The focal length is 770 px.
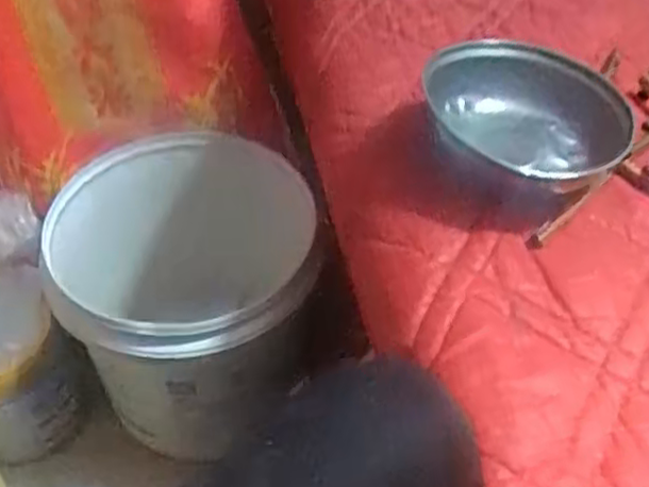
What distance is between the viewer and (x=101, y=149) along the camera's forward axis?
841mm

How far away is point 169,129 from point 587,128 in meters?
0.520

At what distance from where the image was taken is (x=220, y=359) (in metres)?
0.692

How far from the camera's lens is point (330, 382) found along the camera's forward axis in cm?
76.1

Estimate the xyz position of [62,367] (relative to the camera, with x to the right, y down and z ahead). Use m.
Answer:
(-0.272, 0.129, 0.799)

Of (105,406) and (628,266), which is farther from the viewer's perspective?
(105,406)

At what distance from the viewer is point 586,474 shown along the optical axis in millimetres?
382

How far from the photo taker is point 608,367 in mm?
429

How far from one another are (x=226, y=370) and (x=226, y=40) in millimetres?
382

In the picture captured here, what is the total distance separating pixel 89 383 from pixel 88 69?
351 millimetres

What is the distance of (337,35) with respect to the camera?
667 millimetres

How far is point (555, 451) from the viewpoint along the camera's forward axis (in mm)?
389

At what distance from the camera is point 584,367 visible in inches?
16.76

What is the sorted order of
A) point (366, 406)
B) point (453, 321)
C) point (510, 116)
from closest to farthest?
point (453, 321)
point (510, 116)
point (366, 406)

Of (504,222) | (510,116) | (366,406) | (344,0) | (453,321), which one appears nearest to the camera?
(453,321)

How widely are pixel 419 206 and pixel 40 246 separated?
46.4 centimetres

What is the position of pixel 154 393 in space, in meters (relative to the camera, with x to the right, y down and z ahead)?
(-0.168, 0.149, 0.763)

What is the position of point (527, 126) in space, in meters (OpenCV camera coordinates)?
(0.147, -0.085, 0.559)

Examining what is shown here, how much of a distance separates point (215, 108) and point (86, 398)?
357 mm

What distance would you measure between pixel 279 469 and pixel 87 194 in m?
0.379

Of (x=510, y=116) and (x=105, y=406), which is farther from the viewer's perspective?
(x=105, y=406)

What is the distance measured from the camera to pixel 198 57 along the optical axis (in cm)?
94.6

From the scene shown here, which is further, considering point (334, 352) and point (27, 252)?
point (27, 252)
